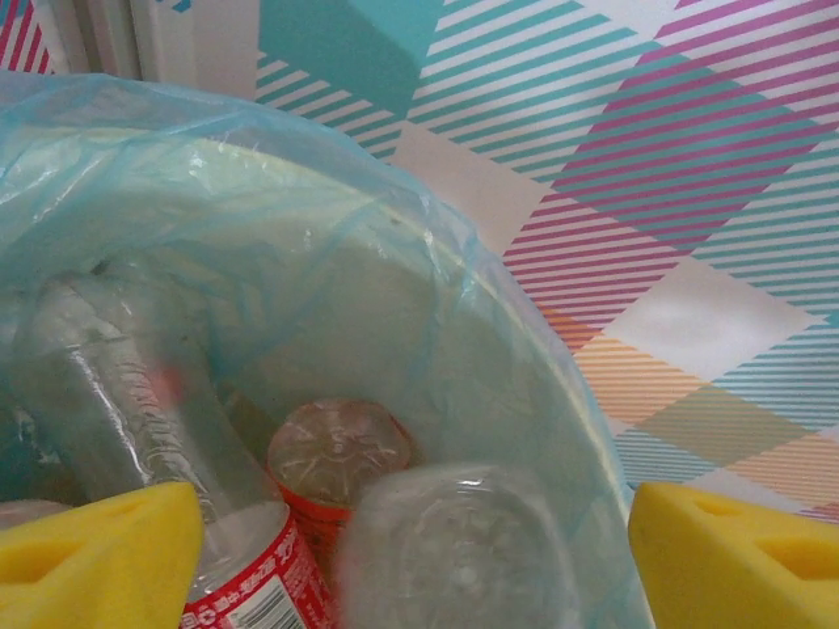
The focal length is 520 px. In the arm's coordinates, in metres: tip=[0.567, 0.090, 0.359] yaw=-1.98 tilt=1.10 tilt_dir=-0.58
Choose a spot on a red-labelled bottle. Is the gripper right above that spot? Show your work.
Red-labelled bottle: at (249, 583)
Going straight down, the gripper lands at: (314, 595)
Error right in the image ≈ -0.025 m
Error up in the image ≈ 0.001 m
Image right, in the arm's axes = (cos(yaw), sin(yaw)) = (cos(-1.98), sin(-1.98)) = (-0.398, -0.917)
Image up, in the arm's axes = (-sin(yaw), cos(yaw)) = (0.917, -0.398)
Move = error right × image right + error up × image up = -0.025 × (-0.398, -0.917) + 0.001 × (0.917, -0.398) = (0.011, 0.023) m
Target = tip + move = (0.567, 0.090) + (0.011, 0.023) = (0.578, 0.113) m
Length of the move = √(0.011² + 0.023²) = 0.025 m
Lined up (within 0.02 m)? 0.025 ≥ 0.02, so no
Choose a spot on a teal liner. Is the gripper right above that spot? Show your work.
Teal liner: at (197, 171)
Going straight down, the gripper lands at: (314, 595)
Error right in the image ≈ -0.064 m
Error up in the image ≈ 0.115 m
Image right, in the arm's axes = (cos(yaw), sin(yaw)) = (cos(-1.98), sin(-1.98)) = (-0.398, -0.917)
Image up, in the arm's axes = (-sin(yaw), cos(yaw)) = (0.917, -0.398)
Move = error right × image right + error up × image up = -0.064 × (-0.398, -0.917) + 0.115 × (0.917, -0.398) = (0.131, 0.013) m
Target = tip + move = (0.567, 0.090) + (0.131, 0.013) = (0.698, 0.103) m
Length of the move = √(0.131² + 0.013²) = 0.132 m
Lined up (within 0.02 m)? 0.132 ≥ 0.02, so no
